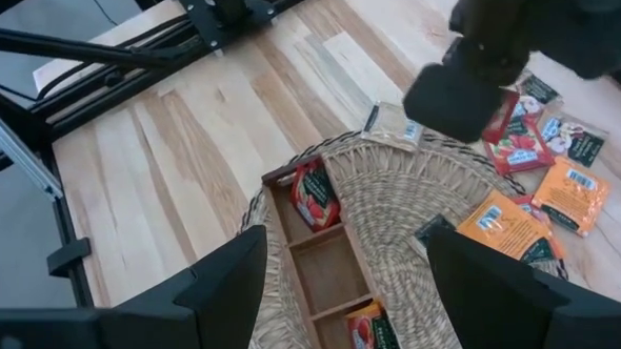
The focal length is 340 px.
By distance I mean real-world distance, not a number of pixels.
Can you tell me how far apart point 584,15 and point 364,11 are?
1.349ft

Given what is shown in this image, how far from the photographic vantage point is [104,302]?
17.01 inches

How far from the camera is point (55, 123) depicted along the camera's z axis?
1.809ft

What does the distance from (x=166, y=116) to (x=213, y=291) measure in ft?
1.73

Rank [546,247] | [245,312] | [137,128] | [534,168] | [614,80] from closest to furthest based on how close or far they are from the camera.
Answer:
[245,312], [546,247], [534,168], [614,80], [137,128]

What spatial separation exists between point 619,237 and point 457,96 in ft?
0.95

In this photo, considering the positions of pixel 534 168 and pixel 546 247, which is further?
pixel 534 168

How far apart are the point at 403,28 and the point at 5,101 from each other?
0.59m

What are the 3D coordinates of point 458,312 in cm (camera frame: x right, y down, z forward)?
(3.8, 3.6, 8.7)

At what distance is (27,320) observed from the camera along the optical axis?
36 millimetres

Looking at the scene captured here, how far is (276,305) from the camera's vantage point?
392 millimetres

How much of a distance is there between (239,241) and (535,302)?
0.07 metres

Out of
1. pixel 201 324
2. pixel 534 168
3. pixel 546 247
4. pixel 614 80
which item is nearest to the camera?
pixel 201 324

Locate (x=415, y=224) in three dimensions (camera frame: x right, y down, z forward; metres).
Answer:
(0.124, 0.059, 0.402)

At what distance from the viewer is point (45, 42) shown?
444 mm

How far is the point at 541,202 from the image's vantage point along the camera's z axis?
0.38 meters

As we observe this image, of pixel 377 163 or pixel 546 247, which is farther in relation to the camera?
pixel 377 163

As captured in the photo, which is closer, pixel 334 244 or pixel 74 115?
pixel 334 244

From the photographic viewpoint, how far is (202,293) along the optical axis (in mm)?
64

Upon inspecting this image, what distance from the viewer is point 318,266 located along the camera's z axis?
392 millimetres

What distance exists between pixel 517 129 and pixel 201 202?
0.42 metres

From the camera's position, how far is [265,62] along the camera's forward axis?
0.55 metres

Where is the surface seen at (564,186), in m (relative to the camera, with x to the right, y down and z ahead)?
(0.292, 0.014, 0.384)
